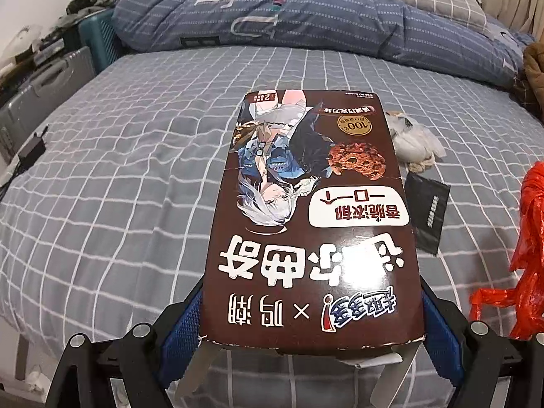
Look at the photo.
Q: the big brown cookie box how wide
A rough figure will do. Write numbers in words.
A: three inches
